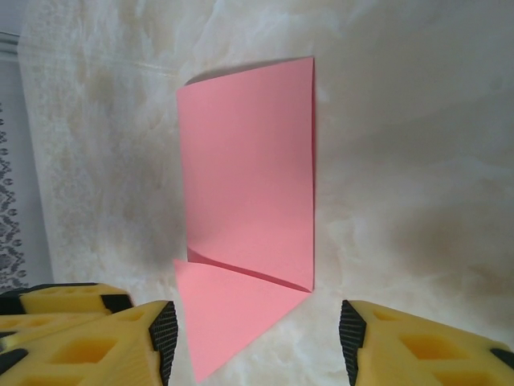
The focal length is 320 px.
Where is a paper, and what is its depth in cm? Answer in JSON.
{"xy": [246, 145], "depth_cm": 16.2}
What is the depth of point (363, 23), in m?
0.111
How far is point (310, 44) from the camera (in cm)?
12.8
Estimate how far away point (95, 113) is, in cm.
32.1
